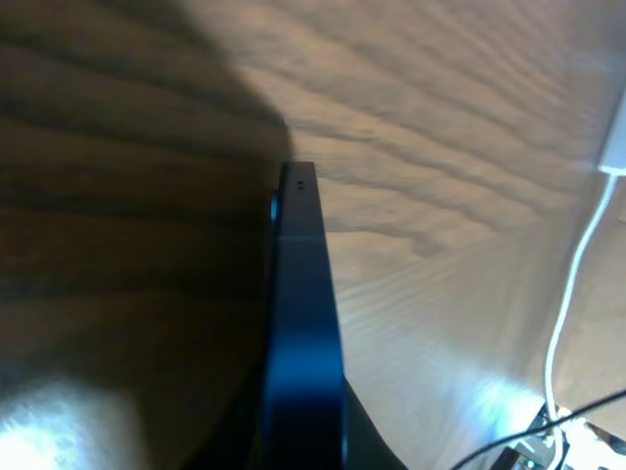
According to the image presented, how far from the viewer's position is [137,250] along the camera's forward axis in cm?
8.0

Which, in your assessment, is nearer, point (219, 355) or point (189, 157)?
point (189, 157)

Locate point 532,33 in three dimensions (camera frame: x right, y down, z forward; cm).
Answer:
(10.2, -9.4, 20.2)

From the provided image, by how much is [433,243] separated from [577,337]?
887 millimetres

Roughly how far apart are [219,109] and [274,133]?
0.02 m

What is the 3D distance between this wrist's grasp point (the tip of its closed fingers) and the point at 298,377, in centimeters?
4.2

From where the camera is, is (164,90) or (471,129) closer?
(164,90)

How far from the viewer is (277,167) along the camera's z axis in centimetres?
10.2

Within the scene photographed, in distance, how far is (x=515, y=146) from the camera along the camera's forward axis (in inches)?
9.23

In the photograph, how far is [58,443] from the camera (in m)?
0.08

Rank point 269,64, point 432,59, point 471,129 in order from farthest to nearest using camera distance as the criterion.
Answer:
point 471,129
point 432,59
point 269,64

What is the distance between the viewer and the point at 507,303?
34.0 cm

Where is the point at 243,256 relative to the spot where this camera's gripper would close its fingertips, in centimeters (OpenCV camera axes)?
(-1.0, -2.9, 0.7)

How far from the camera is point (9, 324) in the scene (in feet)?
0.22

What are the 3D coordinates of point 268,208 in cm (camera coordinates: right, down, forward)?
(-1.1, -0.7, 10.4)

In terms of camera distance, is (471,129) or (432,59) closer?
(432,59)

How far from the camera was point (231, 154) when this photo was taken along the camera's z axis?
9.0cm

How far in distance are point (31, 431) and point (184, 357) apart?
3.3 centimetres

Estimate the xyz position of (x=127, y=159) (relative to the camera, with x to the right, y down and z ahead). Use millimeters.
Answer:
(-33, -13, 73)

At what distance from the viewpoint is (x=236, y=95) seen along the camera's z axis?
87 millimetres

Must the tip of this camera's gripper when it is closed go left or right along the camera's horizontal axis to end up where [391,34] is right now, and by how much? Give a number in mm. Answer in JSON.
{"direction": "right", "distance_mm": 29}

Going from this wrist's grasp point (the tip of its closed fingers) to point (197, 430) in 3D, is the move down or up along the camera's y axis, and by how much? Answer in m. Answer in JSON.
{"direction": "down", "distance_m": 0.017}

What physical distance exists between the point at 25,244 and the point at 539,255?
391 mm

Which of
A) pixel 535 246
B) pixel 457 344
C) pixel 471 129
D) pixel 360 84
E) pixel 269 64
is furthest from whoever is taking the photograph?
pixel 535 246

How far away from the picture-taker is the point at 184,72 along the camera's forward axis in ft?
0.25

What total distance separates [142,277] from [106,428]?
3.4 centimetres

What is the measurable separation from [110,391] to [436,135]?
0.13m
